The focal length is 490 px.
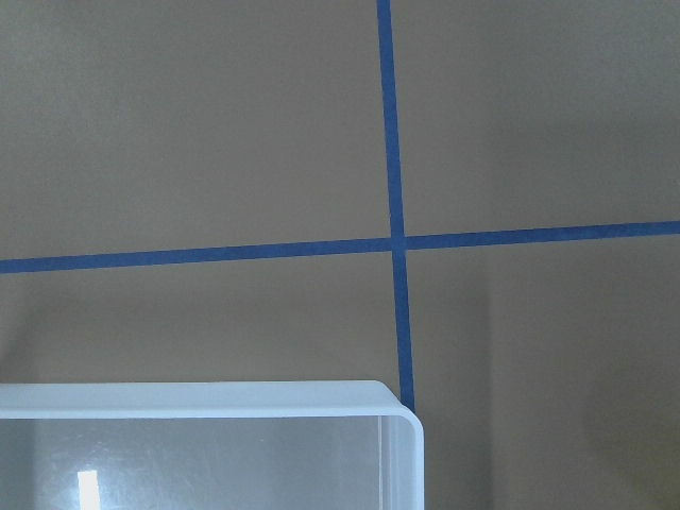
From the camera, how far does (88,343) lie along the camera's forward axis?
365 millimetres

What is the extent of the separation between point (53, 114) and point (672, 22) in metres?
0.46

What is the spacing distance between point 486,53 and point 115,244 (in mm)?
308

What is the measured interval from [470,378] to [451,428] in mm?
39

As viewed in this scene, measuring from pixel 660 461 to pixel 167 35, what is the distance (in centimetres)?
47.9

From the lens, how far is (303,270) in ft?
1.19

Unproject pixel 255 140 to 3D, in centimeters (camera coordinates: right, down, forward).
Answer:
(-6.3, -8.7, 36.6)

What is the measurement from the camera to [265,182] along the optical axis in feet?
1.20

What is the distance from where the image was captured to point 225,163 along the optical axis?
0.37 metres

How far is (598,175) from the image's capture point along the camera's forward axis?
14.22 inches

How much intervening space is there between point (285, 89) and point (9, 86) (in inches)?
8.20

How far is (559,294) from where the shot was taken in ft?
1.18

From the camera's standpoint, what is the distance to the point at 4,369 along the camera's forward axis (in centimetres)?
36.5

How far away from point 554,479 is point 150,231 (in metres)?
0.35

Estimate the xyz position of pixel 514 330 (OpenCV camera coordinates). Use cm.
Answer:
(12.7, 5.3, 36.0)

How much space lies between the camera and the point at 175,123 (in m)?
0.37

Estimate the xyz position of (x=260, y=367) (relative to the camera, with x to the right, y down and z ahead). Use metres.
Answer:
(-0.058, 0.080, 0.363)

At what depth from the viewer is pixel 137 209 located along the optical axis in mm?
366
